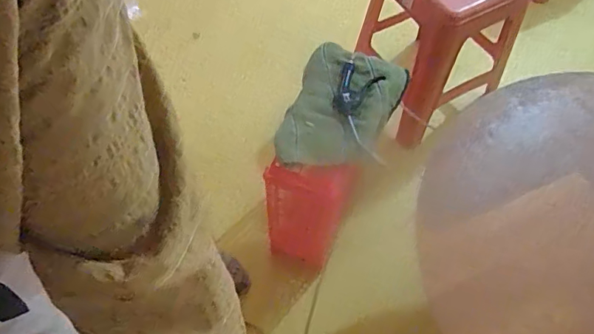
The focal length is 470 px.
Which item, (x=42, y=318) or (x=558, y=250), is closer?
(x=42, y=318)

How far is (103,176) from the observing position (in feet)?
0.76

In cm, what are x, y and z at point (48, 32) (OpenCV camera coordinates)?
(-9.4, -5.0, 17.7)

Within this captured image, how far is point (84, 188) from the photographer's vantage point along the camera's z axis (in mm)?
230

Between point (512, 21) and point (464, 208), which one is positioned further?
point (512, 21)

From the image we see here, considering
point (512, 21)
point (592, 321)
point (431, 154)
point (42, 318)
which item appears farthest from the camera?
point (512, 21)

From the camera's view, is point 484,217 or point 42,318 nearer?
point 42,318

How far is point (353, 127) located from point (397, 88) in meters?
0.14

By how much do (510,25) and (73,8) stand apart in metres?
1.21

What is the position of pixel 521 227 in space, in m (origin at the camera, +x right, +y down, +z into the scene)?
(0.385, 0.104, 0.805)

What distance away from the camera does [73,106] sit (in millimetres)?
201

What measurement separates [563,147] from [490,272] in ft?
0.89

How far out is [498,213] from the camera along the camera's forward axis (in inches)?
32.57

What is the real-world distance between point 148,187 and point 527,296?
2.352 feet

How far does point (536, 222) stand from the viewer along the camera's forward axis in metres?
0.80

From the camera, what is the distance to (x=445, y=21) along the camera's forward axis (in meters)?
1.14

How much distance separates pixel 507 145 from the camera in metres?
0.89

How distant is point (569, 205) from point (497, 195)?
0.12 m

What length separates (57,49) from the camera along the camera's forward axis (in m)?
0.18

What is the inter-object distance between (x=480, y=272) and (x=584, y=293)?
0.16m

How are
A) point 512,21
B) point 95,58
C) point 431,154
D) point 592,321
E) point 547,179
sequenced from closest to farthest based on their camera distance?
point 95,58 → point 592,321 → point 547,179 → point 431,154 → point 512,21

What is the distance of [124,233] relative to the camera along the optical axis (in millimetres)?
261

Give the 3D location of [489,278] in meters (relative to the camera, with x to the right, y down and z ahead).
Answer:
(0.325, 0.189, 0.795)
